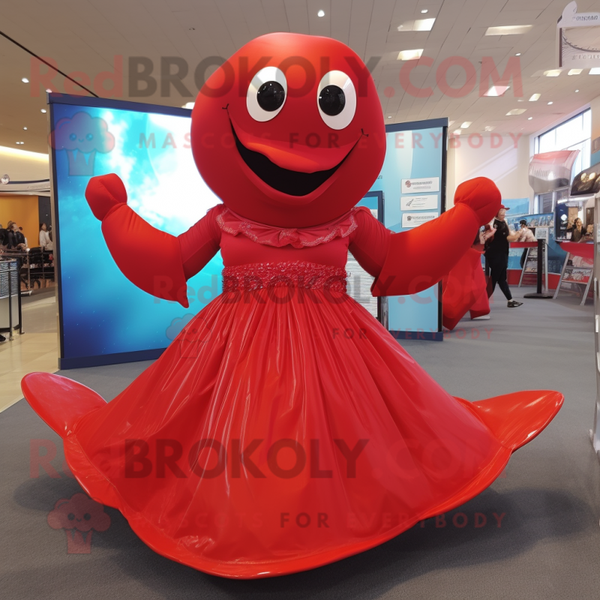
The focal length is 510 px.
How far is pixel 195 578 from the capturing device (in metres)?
1.29

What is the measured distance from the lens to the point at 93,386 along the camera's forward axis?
3127 mm

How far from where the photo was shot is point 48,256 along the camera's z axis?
10.9 metres

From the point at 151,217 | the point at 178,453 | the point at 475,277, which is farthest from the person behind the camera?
the point at 475,277

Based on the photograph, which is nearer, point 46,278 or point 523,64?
point 523,64

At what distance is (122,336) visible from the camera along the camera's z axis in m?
3.79

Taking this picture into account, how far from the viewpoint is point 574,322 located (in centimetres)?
539

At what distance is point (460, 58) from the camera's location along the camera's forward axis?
8062 mm

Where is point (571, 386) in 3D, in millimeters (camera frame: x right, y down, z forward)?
(1617, 515, 3016)

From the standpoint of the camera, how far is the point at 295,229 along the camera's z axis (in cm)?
144

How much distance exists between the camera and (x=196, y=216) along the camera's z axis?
3.93m

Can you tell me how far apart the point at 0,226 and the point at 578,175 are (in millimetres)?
10862

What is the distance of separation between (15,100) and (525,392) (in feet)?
34.4

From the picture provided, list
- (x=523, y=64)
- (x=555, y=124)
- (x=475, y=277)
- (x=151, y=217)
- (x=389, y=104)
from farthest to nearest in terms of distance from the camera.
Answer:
(x=555, y=124) → (x=389, y=104) → (x=523, y=64) → (x=475, y=277) → (x=151, y=217)

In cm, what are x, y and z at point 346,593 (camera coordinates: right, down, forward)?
(11, 71, 122)

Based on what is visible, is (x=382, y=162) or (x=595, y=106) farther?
(x=595, y=106)

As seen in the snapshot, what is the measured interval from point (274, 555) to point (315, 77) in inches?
46.2

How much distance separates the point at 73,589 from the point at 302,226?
111cm

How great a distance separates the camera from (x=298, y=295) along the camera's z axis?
1402 millimetres

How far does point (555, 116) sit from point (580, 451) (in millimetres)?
12290

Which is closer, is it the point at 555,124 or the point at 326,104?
the point at 326,104

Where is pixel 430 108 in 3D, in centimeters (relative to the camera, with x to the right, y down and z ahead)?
(269, -396, 1048)

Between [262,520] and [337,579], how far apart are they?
325 millimetres
